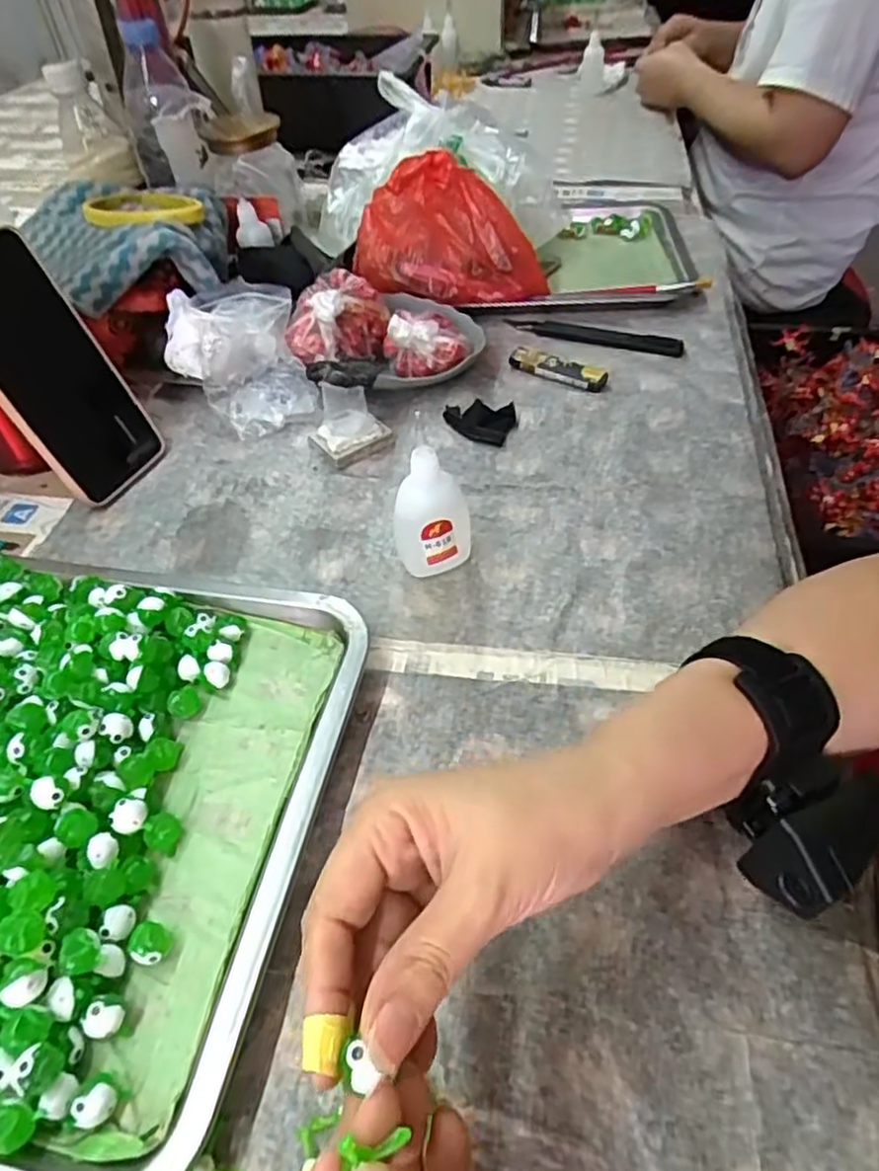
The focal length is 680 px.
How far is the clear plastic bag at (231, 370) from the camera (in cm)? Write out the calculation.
Edges: (166, 365), (302, 366)
Physical size ≈ 10.5 cm
Size in the image = √((302 − 166)² + (366 − 365)²) = 136 px
Distance from the camera = focal length × physical size ÷ size in the image = 680 × 10.5 ÷ 136 = 52.5 cm
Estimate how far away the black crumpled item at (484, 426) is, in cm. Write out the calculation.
Edges: (442, 415), (517, 424)
Physical size ≈ 5.6 cm
Size in the image = √((517 − 442)² + (424 − 415)²) = 76 px
Distance from the camera = focal length × physical size ÷ size in the image = 680 × 5.6 ÷ 76 = 50.1 cm
